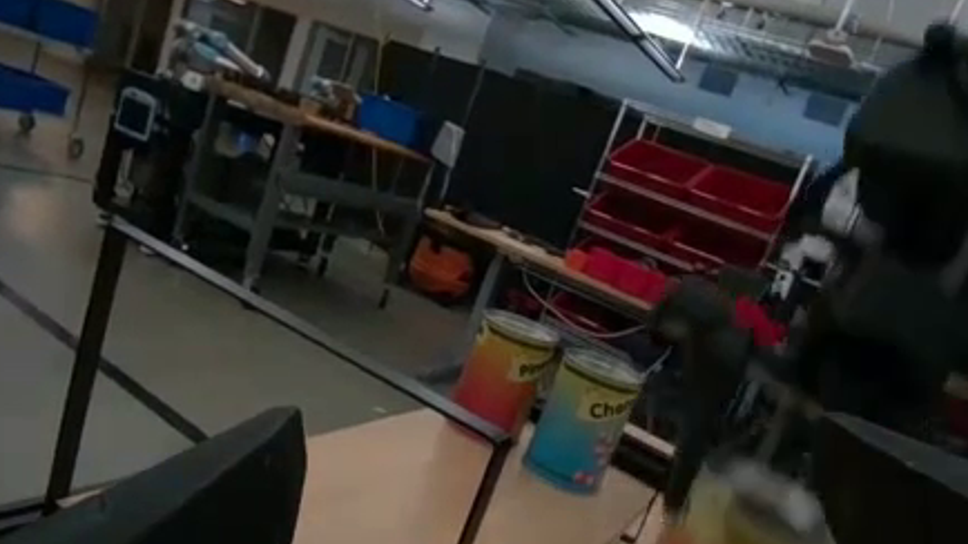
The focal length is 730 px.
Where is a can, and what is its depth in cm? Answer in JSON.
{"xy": [596, 389], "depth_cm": 56.1}
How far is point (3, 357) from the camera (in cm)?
223.5
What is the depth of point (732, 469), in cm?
32.4
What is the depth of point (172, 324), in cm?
293.7
